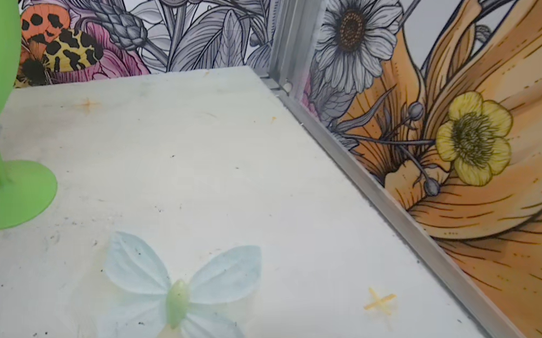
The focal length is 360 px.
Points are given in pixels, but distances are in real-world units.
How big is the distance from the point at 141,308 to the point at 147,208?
0.262 ft

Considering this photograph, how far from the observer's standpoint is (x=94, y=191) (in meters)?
0.258

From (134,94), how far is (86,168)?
127 mm

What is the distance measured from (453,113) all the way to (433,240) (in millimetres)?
103

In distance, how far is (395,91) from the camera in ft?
1.294

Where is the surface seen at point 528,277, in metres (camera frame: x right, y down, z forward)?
(0.170, 0.073, 0.308)

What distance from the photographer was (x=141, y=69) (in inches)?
17.17

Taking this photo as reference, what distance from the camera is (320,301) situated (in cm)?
23.3

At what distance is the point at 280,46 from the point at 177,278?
350 mm

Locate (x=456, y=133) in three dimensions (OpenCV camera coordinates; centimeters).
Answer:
(13.7, -2.3, 34.6)

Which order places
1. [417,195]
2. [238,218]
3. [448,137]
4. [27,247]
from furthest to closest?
[417,195] → [448,137] → [238,218] → [27,247]

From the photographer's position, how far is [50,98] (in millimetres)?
343

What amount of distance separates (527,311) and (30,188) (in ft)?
1.223

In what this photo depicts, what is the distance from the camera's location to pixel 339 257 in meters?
0.264

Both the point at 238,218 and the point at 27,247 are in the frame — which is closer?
the point at 27,247

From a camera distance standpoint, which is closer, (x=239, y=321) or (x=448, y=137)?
(x=239, y=321)

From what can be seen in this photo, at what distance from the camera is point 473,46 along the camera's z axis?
330 millimetres

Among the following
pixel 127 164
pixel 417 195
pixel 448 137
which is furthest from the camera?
pixel 417 195

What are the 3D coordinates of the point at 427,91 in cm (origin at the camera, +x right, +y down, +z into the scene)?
(12.2, -5.8, 36.5)

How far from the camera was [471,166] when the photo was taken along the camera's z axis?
0.337 meters

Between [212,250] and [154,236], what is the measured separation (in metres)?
0.041

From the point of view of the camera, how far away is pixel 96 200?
0.251 m
